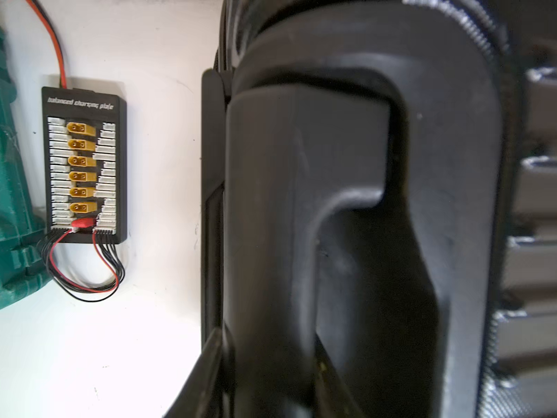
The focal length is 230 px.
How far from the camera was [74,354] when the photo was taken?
9.86 inches

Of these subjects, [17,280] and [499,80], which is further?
[17,280]

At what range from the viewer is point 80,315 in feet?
0.808

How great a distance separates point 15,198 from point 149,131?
0.127 metres

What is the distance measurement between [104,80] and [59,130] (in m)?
0.063

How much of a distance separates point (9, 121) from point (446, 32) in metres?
0.314

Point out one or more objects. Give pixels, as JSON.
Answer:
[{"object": "moulded handle", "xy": [293, 181]}]

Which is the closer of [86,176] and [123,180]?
[86,176]

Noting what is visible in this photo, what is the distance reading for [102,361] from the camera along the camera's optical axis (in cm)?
25.8

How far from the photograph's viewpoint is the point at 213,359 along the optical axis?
7.3cm

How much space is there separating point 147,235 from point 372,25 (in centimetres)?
26.5

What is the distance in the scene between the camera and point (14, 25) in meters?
0.202

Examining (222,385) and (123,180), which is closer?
(222,385)

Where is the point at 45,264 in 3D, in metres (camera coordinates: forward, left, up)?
(0.210, 0.225, -0.050)

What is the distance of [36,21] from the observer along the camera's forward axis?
0.205 meters

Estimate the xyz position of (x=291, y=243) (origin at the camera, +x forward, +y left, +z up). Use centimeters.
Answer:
(6.2, -0.3, -0.9)

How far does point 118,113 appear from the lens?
0.217 m

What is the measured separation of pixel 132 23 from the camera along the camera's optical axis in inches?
8.79
